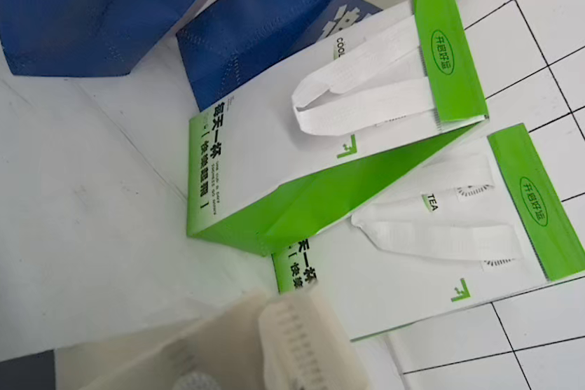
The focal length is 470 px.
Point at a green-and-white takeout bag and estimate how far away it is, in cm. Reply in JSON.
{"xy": [349, 113], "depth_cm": 32.8}
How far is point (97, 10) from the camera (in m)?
0.35
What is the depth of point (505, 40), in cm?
52.1
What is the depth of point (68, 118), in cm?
38.7
